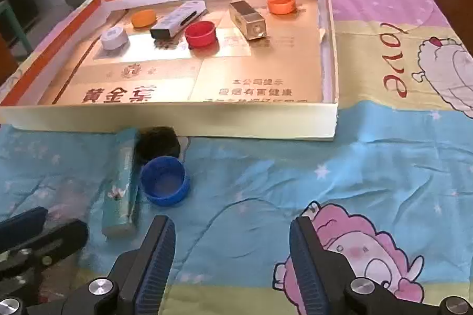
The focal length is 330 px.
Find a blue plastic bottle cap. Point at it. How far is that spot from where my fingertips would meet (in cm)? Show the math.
Where the fingertips would meet: at (237, 229), depth ≈ 12.9 cm
Blue plastic bottle cap: at (163, 180), depth ≈ 20.1 cm
Ahead = object depth − fingertip depth = 20.1 − 12.9 = 7.2 cm
Right of the fingertips ≈ -4.6 cm
Down from the fingertips ≈ -1.2 cm
Distance = √(ahead² + right² + down²) = √(7.2² + (-4.6)² + (-1.2)²) = 8.6 cm
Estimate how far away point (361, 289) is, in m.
0.074
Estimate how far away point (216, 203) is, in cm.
19.0
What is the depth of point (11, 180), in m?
0.231
